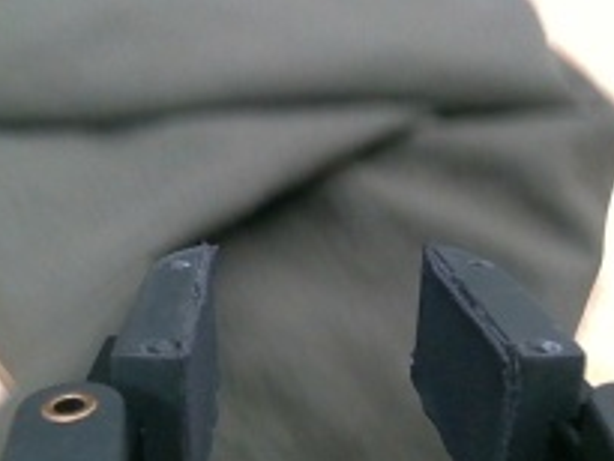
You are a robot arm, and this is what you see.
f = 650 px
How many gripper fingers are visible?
Two fingers
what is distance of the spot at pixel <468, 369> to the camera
79 millimetres.
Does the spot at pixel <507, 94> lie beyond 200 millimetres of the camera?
No.
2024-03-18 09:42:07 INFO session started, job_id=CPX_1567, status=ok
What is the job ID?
CPX_1567
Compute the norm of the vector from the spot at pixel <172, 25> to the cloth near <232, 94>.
27 millimetres.
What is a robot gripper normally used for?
It is used for grasping and holding objects.
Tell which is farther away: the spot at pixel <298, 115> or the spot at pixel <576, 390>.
The spot at pixel <298, 115>.
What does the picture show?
A dark grey-green piece of fabric with folds lies on a pale surface, with two dark gripper fingers in front of it.
